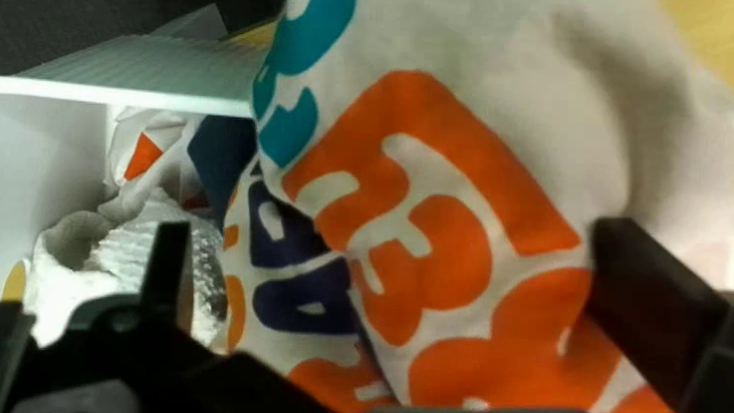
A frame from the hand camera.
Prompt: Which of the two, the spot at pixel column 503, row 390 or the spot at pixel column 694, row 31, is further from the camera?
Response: The spot at pixel column 694, row 31

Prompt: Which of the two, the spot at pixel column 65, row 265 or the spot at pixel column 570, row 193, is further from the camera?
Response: The spot at pixel column 65, row 265

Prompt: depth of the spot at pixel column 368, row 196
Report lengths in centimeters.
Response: 16.7 centimetres

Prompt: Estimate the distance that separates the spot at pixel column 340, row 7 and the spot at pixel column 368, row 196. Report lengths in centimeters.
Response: 4.3 centimetres

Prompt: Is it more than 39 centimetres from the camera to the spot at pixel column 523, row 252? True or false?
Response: False

